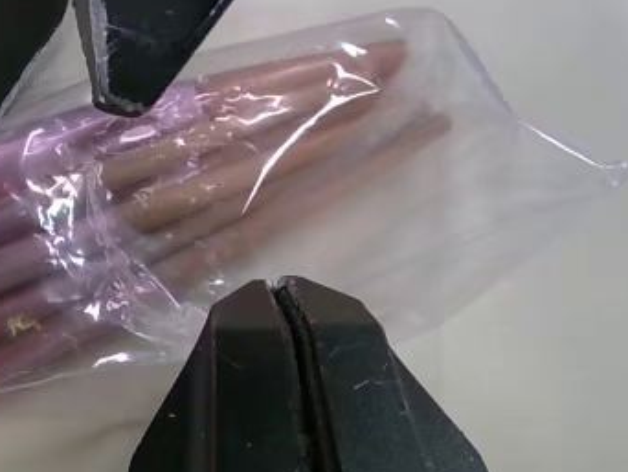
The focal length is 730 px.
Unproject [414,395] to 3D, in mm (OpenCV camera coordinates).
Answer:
(9, 15, 72)

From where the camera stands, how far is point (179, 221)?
11.1 centimetres

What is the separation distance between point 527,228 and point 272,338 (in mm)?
69

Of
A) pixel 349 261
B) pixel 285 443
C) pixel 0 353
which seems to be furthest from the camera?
pixel 349 261

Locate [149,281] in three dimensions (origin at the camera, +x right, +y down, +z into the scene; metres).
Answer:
(-0.025, 0.007, 0.106)

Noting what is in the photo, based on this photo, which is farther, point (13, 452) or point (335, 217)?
point (335, 217)

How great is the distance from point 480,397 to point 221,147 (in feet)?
0.181

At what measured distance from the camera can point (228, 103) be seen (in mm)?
121

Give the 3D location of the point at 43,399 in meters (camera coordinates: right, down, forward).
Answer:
(-0.038, 0.023, 0.098)

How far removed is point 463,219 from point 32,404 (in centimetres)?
7.7

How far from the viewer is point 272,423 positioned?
6.4cm

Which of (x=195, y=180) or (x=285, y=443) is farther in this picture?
(x=195, y=180)

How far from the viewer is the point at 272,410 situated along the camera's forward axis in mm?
65

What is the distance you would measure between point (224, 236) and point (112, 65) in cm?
3.6

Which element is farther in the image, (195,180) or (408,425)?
(195,180)

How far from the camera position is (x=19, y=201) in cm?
10.1

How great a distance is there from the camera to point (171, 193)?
0.111m

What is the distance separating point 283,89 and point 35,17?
0.162 ft

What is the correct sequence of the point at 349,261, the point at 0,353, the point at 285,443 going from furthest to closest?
the point at 349,261, the point at 0,353, the point at 285,443

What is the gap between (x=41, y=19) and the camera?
13.1cm

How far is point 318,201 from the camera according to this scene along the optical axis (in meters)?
0.122

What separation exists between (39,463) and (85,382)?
13mm

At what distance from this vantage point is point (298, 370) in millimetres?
73
